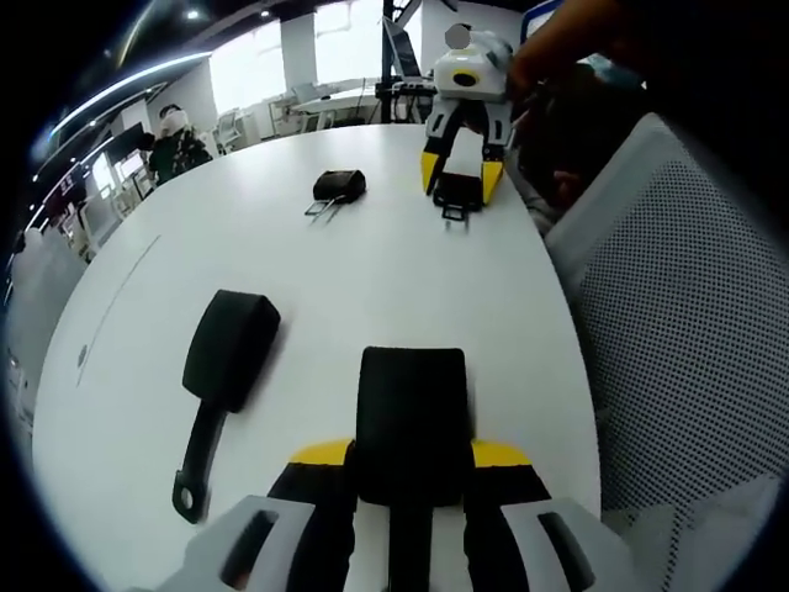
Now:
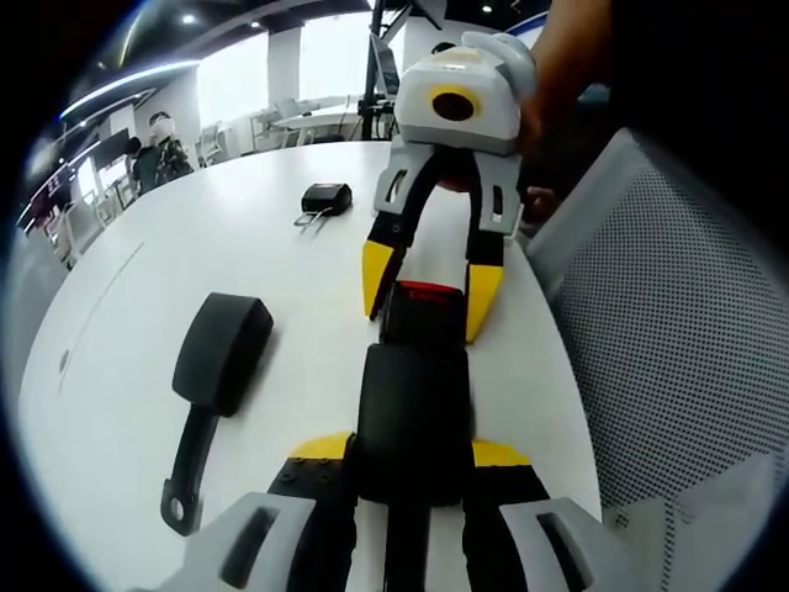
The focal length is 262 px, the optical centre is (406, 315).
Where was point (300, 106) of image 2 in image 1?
[318, 90]
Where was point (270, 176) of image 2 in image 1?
[286, 163]
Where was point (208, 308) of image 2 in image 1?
[215, 306]
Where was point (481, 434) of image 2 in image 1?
[481, 435]
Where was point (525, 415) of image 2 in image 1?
[533, 420]
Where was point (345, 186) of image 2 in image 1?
[358, 173]
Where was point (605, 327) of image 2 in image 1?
[627, 327]
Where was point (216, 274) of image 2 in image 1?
[228, 267]
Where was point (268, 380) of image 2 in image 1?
[274, 376]
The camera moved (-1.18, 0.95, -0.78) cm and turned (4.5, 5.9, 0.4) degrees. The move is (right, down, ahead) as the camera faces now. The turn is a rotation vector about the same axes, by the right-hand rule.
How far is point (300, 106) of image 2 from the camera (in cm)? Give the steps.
In image 1: (318, 90)
Lens distortion: too large to triangulate
Depth by eye ≈ 176.2 cm
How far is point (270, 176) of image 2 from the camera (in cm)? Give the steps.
In image 1: (286, 163)
Lens distortion: too large to triangulate
Depth by eye ≈ 37.9 cm
